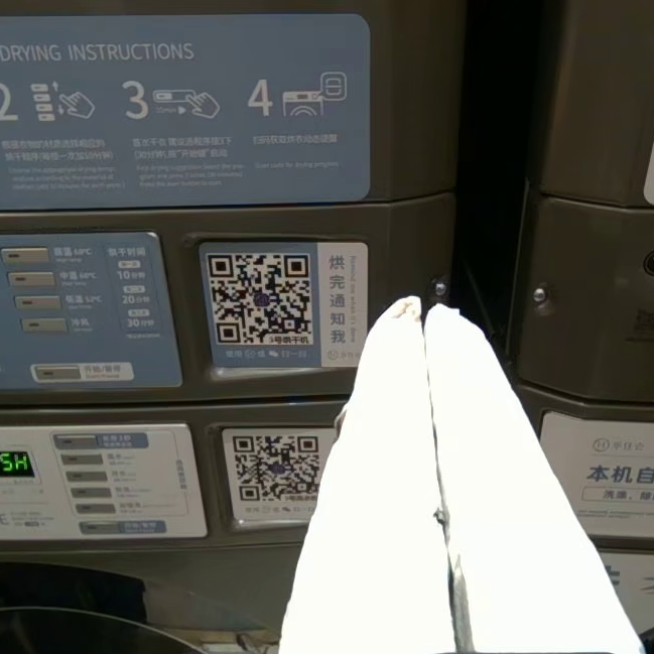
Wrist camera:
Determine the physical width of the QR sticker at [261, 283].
Approximately 0.063 m
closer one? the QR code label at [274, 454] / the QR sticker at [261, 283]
The QR sticker
